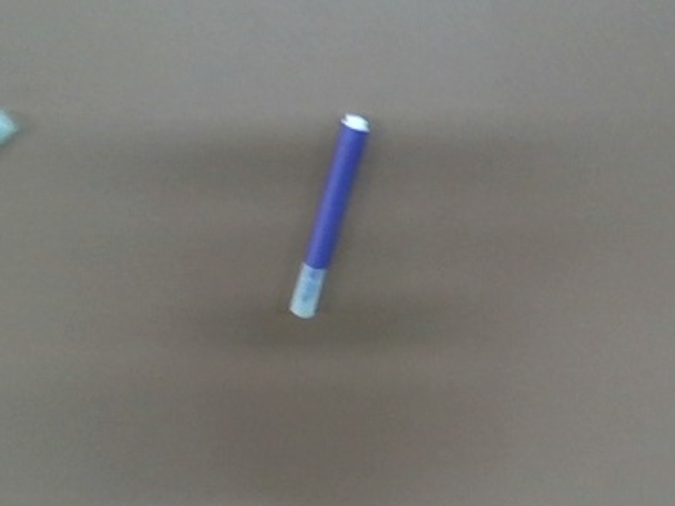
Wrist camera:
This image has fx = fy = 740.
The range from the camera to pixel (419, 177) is 0.46 metres.
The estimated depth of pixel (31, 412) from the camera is 0.51 metres.
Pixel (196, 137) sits 0.45 metres from the camera.
